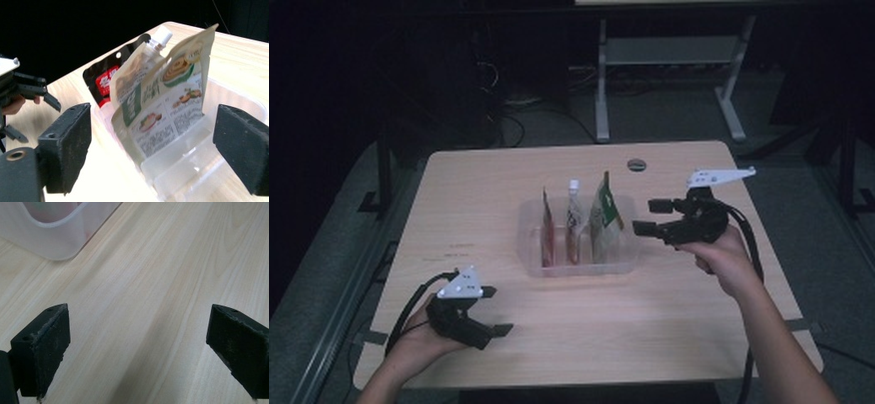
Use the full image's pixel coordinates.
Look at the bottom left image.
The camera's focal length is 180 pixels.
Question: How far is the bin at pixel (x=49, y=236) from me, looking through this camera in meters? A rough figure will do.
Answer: Looks like 0.13 meters.

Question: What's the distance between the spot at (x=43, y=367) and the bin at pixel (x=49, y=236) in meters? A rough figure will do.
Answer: They're about 0.11 meters apart.

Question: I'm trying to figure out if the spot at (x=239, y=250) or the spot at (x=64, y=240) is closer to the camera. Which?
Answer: The spot at (x=64, y=240) is nearer.

